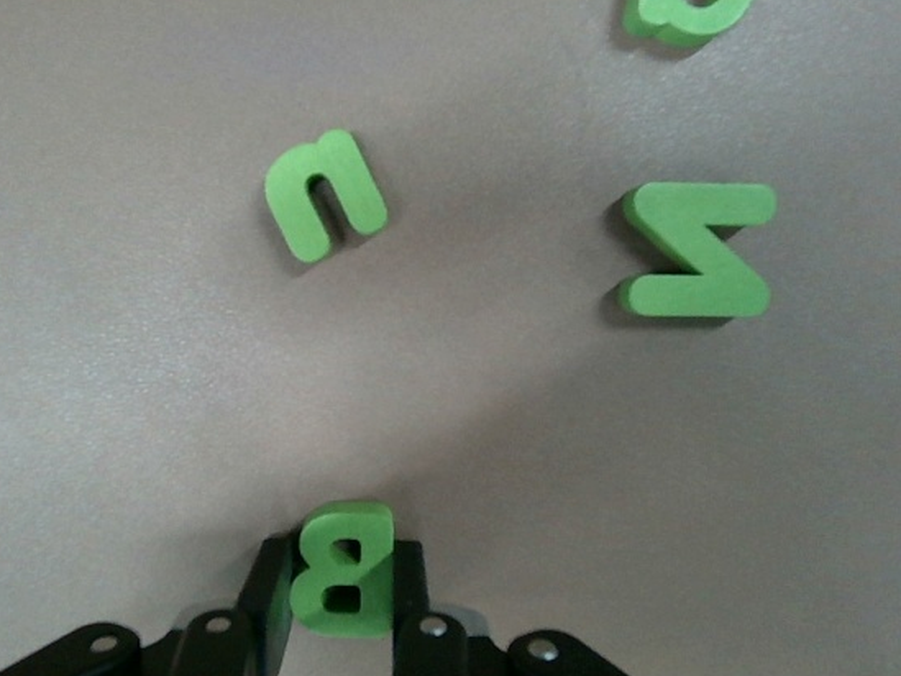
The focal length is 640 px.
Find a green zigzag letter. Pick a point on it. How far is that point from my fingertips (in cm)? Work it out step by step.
Where the fingertips would meet: at (341, 597), depth: about 16.4 cm
Green zigzag letter: at (673, 214), depth: about 14.0 cm
Ahead = object depth - fingertip depth = 14.0 - 16.4 = -2.4 cm
Right of the fingertips: about 7.5 cm
Down from the fingertips: about -9.4 cm
Distance = sqrt(ahead^2 + right^2 + down^2) = sqrt((-2.4)^2 + 7.5^2 + (-9.4)^2) = 12.3 cm
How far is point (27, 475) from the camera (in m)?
0.15
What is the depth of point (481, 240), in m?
0.15
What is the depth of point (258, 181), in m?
0.15
